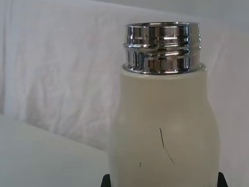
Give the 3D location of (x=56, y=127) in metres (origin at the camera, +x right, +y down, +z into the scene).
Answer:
(-0.175, 0.090, 0.666)

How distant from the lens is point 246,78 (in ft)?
1.448

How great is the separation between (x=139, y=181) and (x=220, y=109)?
0.388 metres

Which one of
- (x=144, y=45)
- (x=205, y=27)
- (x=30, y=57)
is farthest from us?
(x=30, y=57)

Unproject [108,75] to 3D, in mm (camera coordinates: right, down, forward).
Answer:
(-36, -42, 572)

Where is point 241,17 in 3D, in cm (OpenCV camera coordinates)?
(32.1, -21.0, 64.2)

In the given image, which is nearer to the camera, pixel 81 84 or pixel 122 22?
pixel 122 22

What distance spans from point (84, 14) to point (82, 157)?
316mm

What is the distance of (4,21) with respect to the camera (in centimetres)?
68.0

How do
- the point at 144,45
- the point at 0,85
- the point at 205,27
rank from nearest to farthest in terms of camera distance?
the point at 144,45 → the point at 205,27 → the point at 0,85

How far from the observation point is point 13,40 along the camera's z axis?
67.6 centimetres

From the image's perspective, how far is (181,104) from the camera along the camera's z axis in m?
0.120

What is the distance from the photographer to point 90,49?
1.906 feet

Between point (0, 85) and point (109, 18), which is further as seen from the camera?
point (0, 85)

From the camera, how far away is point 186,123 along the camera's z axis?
0.121m

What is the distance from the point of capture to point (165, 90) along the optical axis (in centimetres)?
11.8

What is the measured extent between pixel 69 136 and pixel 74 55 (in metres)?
0.209

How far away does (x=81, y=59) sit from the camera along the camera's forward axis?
597 millimetres

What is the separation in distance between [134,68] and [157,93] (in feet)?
0.060

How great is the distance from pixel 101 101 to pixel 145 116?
47.4cm

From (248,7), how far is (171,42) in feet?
2.089

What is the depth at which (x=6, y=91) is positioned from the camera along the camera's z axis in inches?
28.25

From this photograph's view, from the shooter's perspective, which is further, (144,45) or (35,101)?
(35,101)
